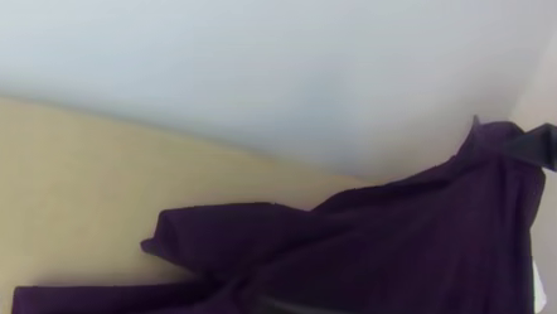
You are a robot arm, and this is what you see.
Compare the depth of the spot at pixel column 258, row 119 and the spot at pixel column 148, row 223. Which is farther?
The spot at pixel column 258, row 119 is the farther one.
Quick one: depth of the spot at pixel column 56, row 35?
Approximately 43.9 centimetres.
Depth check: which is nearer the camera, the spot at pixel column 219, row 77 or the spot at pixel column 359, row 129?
the spot at pixel column 219, row 77
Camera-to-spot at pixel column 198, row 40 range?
Roughly 52.0 centimetres.
